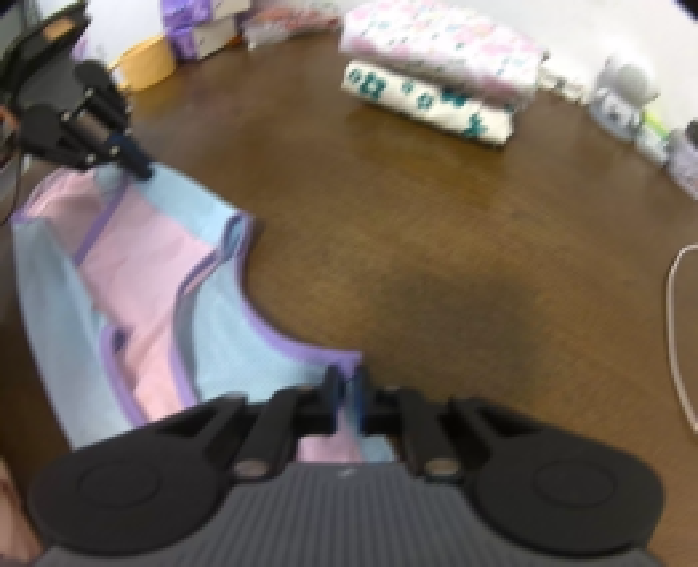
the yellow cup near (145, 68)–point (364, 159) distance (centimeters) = 45
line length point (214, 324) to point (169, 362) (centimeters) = 4
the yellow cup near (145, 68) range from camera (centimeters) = 36
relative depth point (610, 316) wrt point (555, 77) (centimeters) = -15
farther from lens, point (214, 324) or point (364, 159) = point (364, 159)
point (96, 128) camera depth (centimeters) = 21
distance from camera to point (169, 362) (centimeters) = 18
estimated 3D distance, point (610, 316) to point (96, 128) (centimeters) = 47
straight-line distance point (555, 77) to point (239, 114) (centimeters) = 44
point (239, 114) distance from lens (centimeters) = 31
